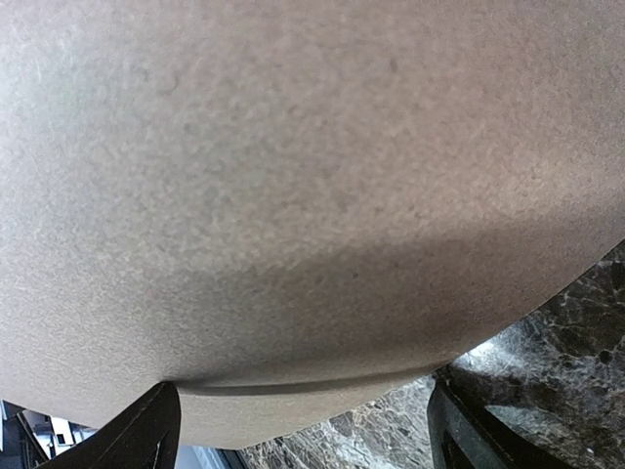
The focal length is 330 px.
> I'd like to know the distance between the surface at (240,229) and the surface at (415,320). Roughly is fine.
4 cm.
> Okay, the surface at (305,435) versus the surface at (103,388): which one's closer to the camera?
The surface at (103,388).
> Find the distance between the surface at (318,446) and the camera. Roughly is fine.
14 cm.
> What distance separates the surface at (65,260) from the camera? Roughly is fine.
5 cm.
